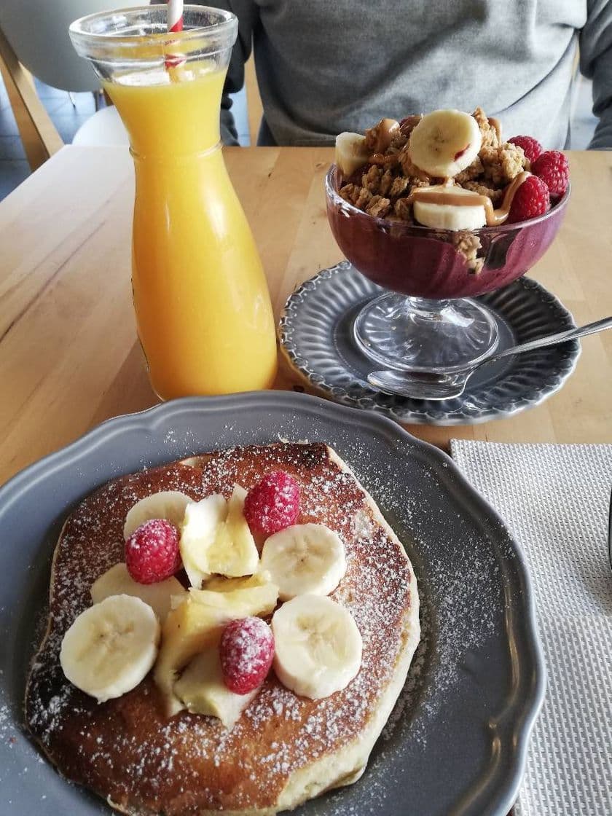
Tell me which of the gray saucer plate @ (484,391) and the raspberry @ (245,653) sits nearer to the lens. the raspberry
Tell me which of the glass carafe and the sliced banana on pancake @ (315,645) sits nearer to the lens. the sliced banana on pancake
Tell me which of the spot at pixel (49,659) and the spot at pixel (242,432) sits nearer to the lens. the spot at pixel (49,659)
Estimate the distance between the camera and the spot at pixel (163,642). about 31.7cm
please estimate depth for the spot at pixel (167,665) about 31.3cm
